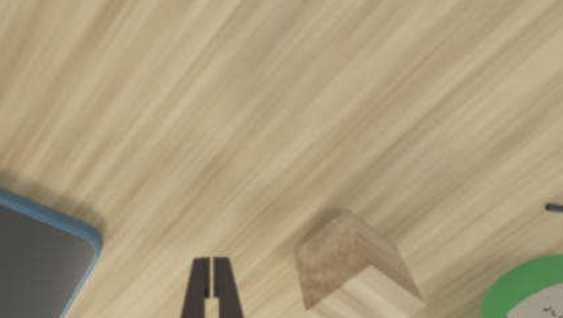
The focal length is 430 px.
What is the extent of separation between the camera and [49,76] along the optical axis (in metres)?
0.141

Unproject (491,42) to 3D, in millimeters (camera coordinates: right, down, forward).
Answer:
(70, -39, 156)

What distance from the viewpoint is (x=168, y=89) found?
0.149 meters

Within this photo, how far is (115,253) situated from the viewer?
0.185 meters

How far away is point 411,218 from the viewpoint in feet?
0.634

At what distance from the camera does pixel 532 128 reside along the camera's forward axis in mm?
177

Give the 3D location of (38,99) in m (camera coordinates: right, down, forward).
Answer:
(-0.087, -0.021, 0.145)

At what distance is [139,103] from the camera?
0.151 meters

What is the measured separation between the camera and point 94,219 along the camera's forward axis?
0.174 metres

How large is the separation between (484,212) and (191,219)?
0.123 meters

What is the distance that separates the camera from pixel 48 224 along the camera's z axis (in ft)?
0.535
